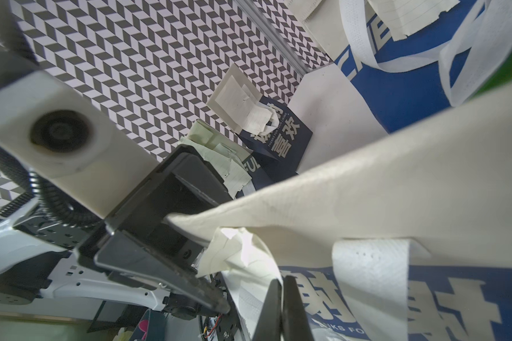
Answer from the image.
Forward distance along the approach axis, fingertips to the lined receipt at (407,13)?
Around 18.4 centimetres forward.
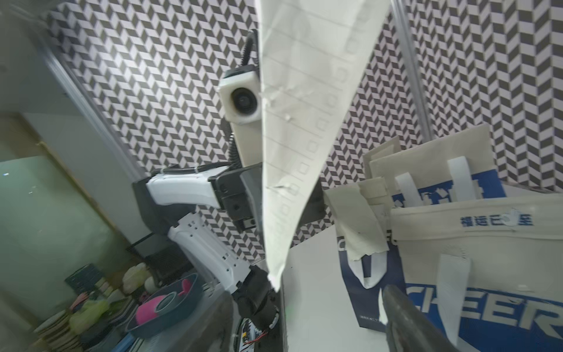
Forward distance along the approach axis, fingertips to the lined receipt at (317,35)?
Around 2.1 centimetres forward.
